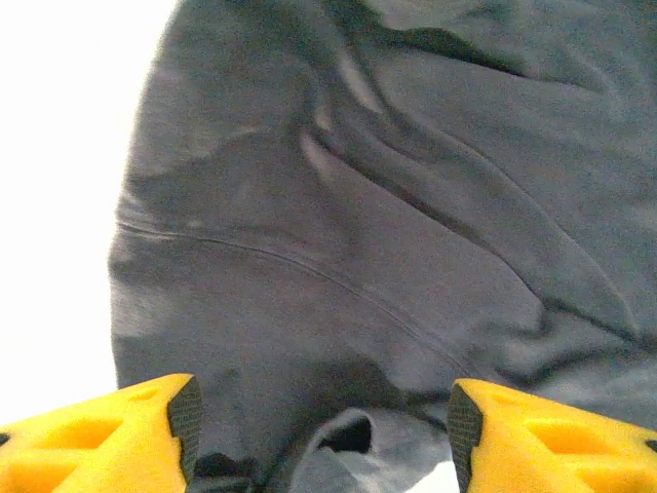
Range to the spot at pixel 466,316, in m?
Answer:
0.228
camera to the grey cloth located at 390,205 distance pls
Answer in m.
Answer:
0.218
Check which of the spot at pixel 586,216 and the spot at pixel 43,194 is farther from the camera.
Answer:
spot at pixel 586,216
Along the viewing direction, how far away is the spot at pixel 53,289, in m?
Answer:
0.186
